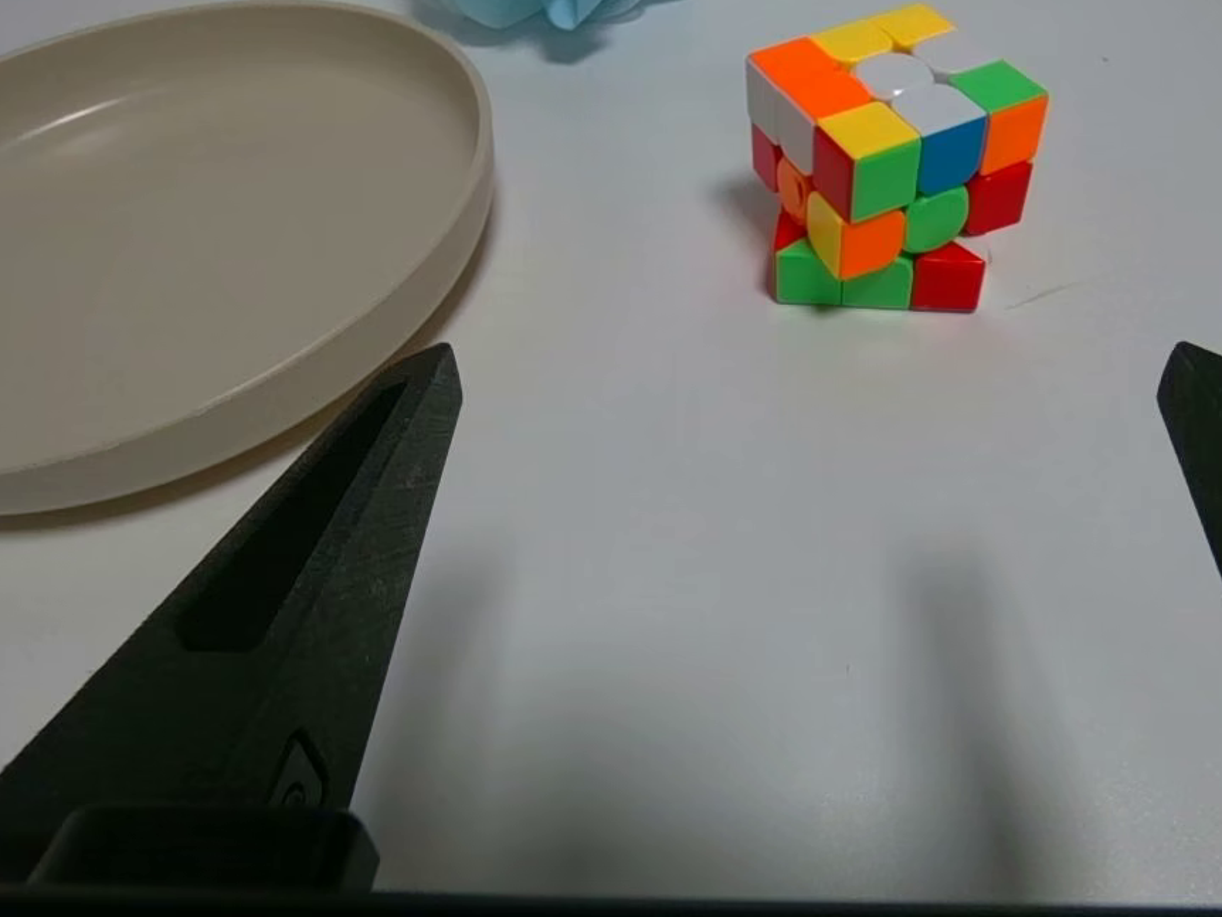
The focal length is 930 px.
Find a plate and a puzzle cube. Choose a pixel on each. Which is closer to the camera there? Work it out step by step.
Plate: pixel (149, 224), depth ≈ 29.3 cm
Puzzle cube: pixel (899, 118), depth ≈ 22.2 cm
Compare the depths: 22.2 < 29.3
Answer: puzzle cube
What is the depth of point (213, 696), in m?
0.074
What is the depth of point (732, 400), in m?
0.241
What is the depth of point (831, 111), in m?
0.226
